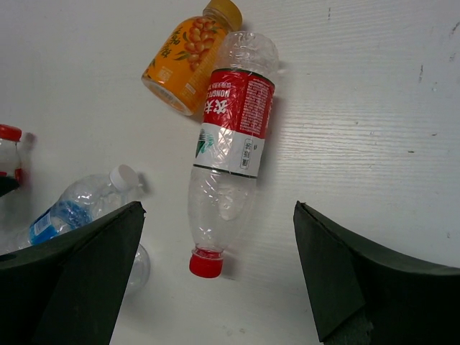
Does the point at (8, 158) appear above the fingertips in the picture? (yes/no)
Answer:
Yes.
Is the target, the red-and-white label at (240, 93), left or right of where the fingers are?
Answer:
Going by the photo, right.
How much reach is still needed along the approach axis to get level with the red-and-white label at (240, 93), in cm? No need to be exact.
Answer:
13 cm in the pointing direction.
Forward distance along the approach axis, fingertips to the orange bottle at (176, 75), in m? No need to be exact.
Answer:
0.16 m more.
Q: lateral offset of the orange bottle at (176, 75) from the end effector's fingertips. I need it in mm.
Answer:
Close to 45 mm left.
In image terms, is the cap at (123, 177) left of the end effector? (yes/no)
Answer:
Yes.
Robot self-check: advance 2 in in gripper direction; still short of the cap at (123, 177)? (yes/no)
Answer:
Yes.
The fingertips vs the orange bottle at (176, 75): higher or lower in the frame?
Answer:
In the frame, the fingertips appear lower than the orange bottle at (176, 75).
